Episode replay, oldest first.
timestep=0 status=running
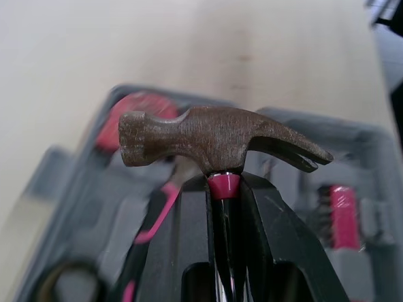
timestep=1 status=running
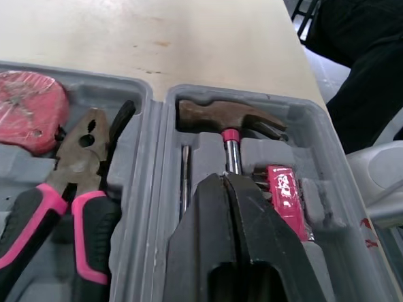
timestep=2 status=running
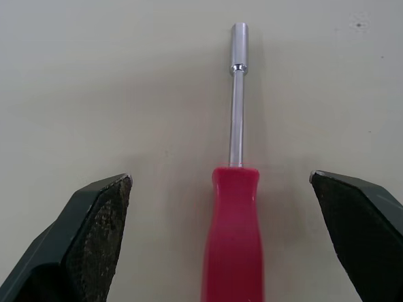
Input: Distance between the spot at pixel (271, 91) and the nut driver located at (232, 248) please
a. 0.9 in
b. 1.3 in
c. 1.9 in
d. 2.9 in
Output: d
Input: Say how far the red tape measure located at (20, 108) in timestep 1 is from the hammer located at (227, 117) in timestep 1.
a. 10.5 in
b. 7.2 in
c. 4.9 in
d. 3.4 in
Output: c
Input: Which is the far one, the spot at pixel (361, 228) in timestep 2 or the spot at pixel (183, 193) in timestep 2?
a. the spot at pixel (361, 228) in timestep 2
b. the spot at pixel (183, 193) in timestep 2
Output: b
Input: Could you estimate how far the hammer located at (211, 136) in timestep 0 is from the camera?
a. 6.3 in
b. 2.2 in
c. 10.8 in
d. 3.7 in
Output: d
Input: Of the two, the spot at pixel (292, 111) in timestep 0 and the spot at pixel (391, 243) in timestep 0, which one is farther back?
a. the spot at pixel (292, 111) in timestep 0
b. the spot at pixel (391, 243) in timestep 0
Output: a
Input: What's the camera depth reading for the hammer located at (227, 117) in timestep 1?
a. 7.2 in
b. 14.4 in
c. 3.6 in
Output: a
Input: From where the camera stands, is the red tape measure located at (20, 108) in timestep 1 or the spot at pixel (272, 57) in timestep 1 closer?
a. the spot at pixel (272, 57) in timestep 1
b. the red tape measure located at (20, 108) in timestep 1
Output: b
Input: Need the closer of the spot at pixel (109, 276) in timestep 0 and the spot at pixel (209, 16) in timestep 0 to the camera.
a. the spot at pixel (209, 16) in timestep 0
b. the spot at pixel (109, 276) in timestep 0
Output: b
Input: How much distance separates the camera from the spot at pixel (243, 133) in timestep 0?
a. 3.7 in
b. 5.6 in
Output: a
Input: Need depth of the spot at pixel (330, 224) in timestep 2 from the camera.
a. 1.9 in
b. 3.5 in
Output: b
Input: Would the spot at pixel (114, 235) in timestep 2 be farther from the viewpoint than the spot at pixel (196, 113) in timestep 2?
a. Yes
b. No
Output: b
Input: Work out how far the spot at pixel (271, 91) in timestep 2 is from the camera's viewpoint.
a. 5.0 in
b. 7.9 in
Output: a
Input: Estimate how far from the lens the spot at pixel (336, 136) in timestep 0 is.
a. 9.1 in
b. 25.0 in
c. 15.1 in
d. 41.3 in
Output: a
